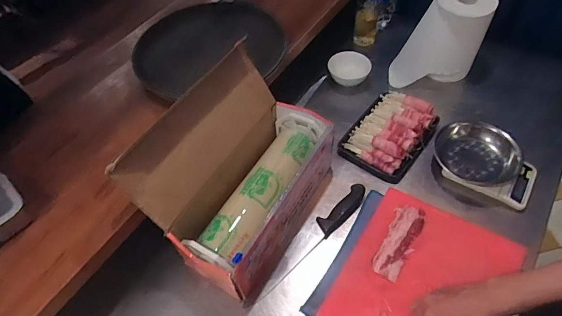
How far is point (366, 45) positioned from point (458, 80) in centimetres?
29.4

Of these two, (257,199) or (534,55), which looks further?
(534,55)

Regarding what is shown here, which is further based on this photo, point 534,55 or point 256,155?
point 534,55

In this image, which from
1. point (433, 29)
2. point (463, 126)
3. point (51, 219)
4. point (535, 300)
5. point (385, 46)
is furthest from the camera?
point (385, 46)

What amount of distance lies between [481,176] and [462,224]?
4.90 inches

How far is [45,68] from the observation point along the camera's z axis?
203.7 centimetres

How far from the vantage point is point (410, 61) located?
1.06m

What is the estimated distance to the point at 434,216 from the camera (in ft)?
2.53

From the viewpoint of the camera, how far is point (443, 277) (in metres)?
0.70

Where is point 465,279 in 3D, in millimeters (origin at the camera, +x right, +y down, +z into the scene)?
(343, 226, 703)

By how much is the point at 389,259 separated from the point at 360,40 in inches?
27.61

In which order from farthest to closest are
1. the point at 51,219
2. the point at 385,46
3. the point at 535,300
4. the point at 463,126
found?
the point at 385,46, the point at 463,126, the point at 51,219, the point at 535,300

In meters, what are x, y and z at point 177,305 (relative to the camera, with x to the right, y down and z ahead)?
(-0.199, 0.283, 0.727)

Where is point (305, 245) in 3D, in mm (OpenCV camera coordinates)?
(50, 178, 774)

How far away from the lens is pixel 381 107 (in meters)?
0.91

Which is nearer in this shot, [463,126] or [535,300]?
[535,300]

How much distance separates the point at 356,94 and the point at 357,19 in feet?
0.76

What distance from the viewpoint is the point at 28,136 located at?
1312mm

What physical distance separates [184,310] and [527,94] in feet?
3.21

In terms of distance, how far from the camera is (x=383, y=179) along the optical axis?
851mm

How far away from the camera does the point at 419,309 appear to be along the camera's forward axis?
0.62m

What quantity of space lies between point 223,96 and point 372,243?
418 millimetres

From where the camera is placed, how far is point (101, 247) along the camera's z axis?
0.64 metres
